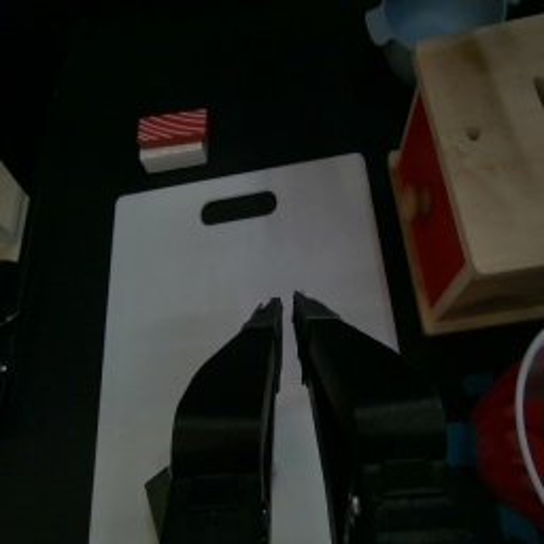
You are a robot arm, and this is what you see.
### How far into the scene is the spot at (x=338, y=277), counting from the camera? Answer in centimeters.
Roughly 32.4 cm from the viewpoint.

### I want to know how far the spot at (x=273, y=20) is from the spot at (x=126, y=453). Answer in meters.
Close to 0.435 m.

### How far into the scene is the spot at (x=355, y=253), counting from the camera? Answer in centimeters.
The depth is 33.1 cm.

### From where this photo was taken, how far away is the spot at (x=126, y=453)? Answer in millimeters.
Estimated at 292 mm.

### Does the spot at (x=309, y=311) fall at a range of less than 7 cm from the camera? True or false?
False.

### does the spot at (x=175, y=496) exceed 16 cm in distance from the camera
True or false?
False.

